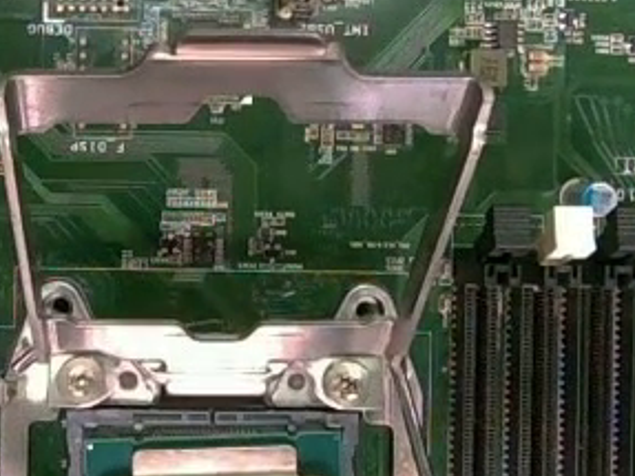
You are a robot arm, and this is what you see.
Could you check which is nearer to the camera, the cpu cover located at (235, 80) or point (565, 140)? the cpu cover located at (235, 80)
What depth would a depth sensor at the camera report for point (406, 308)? about 0.158 m
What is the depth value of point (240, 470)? about 0.151 m
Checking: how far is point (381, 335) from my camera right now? about 0.160 m
